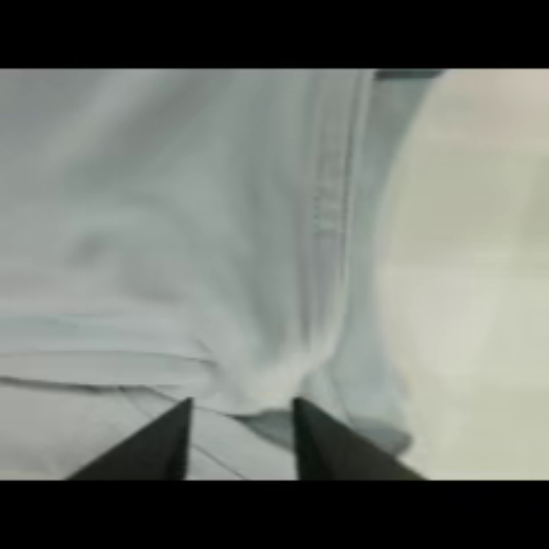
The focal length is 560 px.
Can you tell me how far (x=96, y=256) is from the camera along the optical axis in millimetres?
193

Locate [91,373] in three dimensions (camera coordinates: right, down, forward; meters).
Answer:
(-0.056, 0.026, 0.216)

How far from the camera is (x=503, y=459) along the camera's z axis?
0.714 ft

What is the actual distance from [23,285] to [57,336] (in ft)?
0.075

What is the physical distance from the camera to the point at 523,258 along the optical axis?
0.185 m

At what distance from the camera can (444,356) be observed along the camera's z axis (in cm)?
20.3

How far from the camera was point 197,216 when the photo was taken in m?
0.185

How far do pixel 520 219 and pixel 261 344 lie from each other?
94 mm

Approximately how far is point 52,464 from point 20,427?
22 millimetres

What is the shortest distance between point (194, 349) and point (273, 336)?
3.0 centimetres

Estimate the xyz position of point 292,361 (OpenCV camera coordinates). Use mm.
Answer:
(20, 20, 201)

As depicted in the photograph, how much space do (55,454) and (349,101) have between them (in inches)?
7.22

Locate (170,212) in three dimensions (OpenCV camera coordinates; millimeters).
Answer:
(-22, -31, 185)

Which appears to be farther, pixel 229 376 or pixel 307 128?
pixel 229 376

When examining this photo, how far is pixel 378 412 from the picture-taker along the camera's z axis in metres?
0.216

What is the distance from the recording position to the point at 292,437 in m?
0.220

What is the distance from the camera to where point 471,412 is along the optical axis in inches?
8.31

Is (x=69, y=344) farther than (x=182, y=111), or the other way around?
(x=69, y=344)

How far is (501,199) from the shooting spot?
0.582ft

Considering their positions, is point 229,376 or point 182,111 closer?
point 182,111

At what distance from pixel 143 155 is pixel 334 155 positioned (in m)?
0.060
